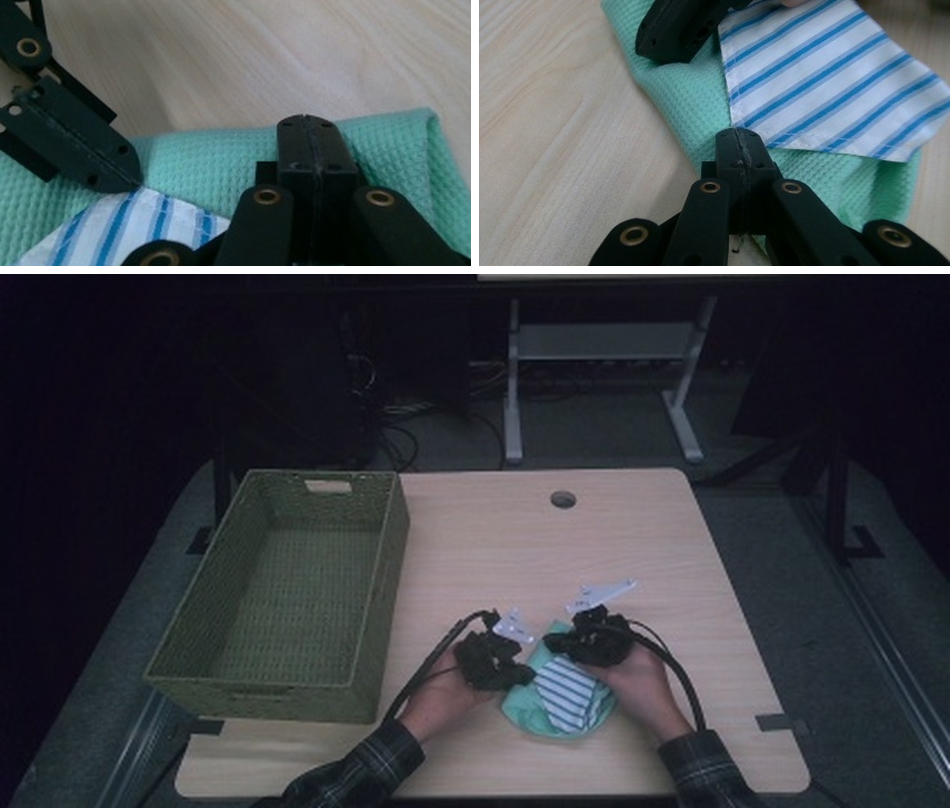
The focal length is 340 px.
The actual distance between the green cloth at 199,157 and the surface at 445,139 is close to 8.6 cm.
In camera coordinates, the green cloth at 199,157 has a depth of 11.1 cm.
The camera is separated from the surface at 419,94 by 12.1 cm.
Going straight from the surface at 136,222 to the surface at 251,142 covers 4.1 cm.
The surface at 134,19 has a depth from the camera of 16.9 cm.
Along the camera's viewing axis, the surface at 131,10 is 17.2 cm out.
The z-distance from the camera to the surface at 136,222 is 10.0 cm.
The z-distance from the camera to the surface at 251,142 is 9.4 cm.
